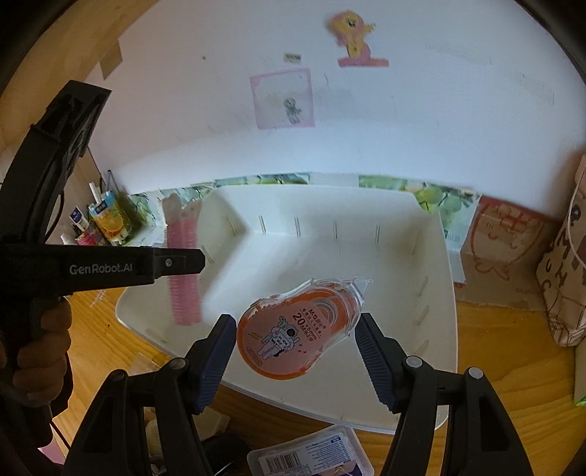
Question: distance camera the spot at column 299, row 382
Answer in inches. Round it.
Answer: 7in

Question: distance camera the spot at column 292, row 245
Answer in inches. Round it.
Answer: 13in

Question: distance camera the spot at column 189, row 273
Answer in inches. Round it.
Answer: 6in

